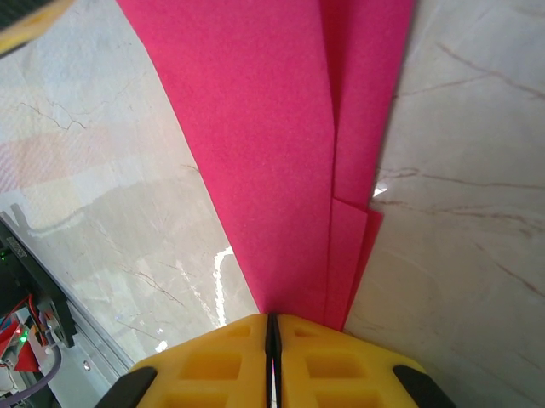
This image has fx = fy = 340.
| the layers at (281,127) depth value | 7 centimetres |
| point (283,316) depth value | 8 centimetres |
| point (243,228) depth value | 8 centimetres |
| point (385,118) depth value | 5 centimetres |
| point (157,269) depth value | 14 centimetres |
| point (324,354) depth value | 7 centimetres |
